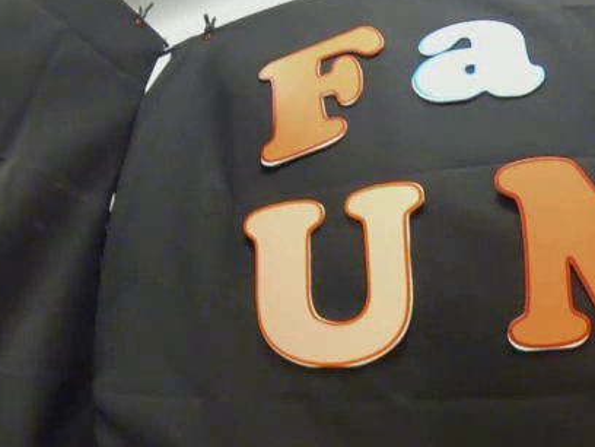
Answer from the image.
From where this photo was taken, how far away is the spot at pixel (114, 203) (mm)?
963 mm

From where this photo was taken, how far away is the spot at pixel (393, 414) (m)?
0.642 m

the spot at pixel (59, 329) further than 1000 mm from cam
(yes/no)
no

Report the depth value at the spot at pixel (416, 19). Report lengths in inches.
35.7 in

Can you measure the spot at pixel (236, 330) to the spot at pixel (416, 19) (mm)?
804 mm

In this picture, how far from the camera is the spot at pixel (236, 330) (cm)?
80.5 cm

